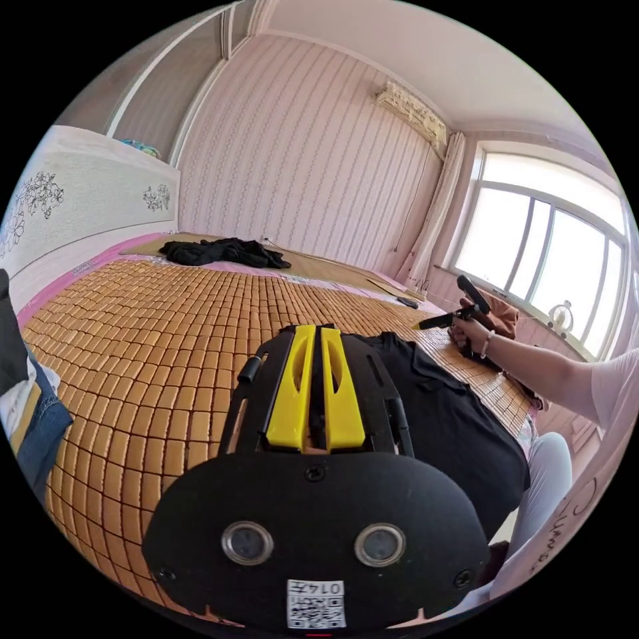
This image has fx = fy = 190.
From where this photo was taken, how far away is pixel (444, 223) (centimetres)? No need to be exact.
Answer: 212 cm
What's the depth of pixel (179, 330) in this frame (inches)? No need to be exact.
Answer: 13 in
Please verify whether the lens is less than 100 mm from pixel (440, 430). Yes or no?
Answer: No
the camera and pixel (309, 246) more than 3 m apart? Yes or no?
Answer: No
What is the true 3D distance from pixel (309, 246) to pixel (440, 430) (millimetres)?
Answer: 2100 mm
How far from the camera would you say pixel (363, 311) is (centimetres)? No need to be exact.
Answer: 80 cm
